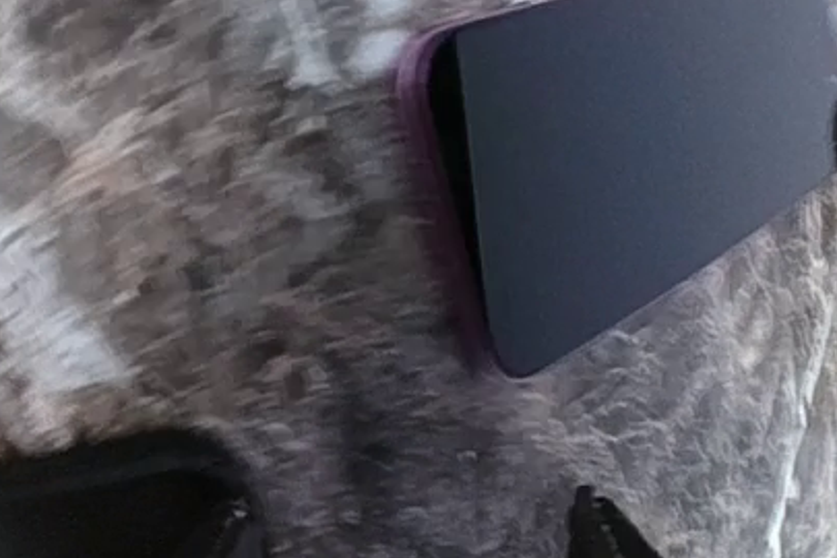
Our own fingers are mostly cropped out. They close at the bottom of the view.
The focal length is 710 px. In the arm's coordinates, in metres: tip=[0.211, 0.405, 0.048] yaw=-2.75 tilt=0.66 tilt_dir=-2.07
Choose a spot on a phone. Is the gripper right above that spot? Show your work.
Phone: pixel (608, 133)
Going straight down, the gripper lands at: (322, 454)
Gap right in the image ≈ 0.060 m
Gap up in the image ≈ 0.057 m
Image right, in the arm's axes = (cos(yaw), sin(yaw)) = (cos(-2.75), sin(-2.75)) = (-0.924, -0.382)
Image up, in the arm's axes = (-sin(yaw), cos(yaw)) = (0.382, -0.924)
Move = gap right · image right + gap up · image up = 0.060 · (-0.924, -0.382) + 0.057 · (0.382, -0.924) = (-0.034, -0.076) m
Goal = tip + move = (0.211, 0.405) + (-0.034, -0.076) = (0.177, 0.329) m
Length of the move = √((-0.034)² + (-0.076)²) = 0.083 m
Lined up (within 0.02 m)? 0.083 ≥ 0.02, so no
